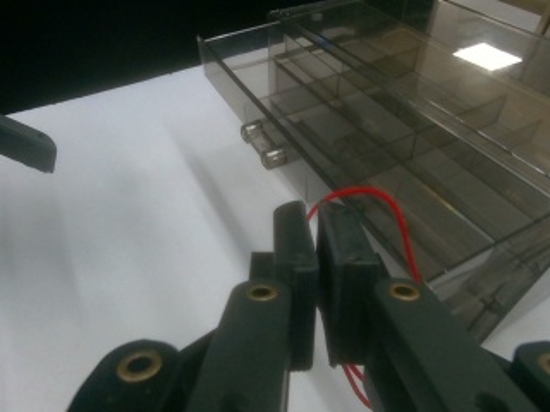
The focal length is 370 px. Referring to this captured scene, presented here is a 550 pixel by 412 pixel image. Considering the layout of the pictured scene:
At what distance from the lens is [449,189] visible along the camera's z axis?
185mm

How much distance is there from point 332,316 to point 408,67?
0.25 m

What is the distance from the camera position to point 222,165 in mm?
317

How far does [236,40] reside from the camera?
0.886 feet

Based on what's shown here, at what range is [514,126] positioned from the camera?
0.23m

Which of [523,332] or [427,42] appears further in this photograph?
[427,42]

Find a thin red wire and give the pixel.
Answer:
[401, 213]

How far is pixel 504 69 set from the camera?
0.25 metres

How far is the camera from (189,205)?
0.939 feet

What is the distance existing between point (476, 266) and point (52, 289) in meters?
0.24

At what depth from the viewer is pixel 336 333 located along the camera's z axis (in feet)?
0.26

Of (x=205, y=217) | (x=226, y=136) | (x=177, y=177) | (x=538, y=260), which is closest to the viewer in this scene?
(x=538, y=260)

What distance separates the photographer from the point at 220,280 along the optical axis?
0.24 meters

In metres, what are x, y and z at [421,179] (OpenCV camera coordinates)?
(0.079, -0.014, 0.199)

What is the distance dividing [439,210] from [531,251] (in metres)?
0.05

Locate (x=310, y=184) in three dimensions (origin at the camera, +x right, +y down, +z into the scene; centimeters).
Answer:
(1.6, -1.0, 17.3)

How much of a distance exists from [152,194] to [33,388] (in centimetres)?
14.7

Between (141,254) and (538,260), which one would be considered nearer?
(538,260)
